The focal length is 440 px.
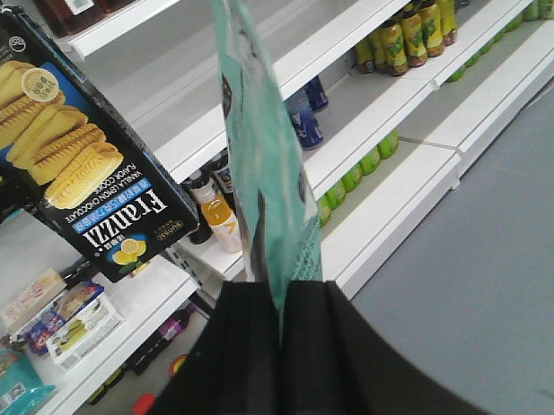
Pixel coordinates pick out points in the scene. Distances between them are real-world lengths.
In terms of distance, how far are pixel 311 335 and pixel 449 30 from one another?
142.0cm

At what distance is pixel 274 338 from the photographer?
0.093 metres

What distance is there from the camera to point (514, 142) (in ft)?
5.236

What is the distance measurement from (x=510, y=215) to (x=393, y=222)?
1.258ft

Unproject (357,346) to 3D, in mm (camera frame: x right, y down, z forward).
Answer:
(15, 26, 84)

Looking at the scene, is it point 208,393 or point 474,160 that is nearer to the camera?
point 208,393

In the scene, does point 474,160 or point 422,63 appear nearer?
point 422,63

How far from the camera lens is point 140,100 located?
1.100 meters

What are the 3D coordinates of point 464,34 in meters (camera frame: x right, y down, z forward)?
(0.587, -0.543, 1.366)

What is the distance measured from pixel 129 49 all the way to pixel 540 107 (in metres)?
1.520

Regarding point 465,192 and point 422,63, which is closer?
point 422,63

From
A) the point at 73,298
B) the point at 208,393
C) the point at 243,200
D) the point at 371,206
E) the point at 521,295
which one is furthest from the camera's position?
the point at 371,206

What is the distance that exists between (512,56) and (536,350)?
3.675 feet

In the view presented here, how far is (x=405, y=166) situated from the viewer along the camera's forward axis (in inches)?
58.17

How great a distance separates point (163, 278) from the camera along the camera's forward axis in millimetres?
1021

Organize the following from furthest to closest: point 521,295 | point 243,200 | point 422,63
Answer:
point 422,63 > point 521,295 > point 243,200

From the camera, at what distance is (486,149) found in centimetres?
160.0

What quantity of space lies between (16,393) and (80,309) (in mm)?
193

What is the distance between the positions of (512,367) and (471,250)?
354 millimetres

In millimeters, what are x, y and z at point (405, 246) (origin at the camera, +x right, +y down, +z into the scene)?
(417, 125, 1426)

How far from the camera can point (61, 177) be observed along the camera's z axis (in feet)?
0.963

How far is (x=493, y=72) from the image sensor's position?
1643mm

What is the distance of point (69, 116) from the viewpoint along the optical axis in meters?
0.273
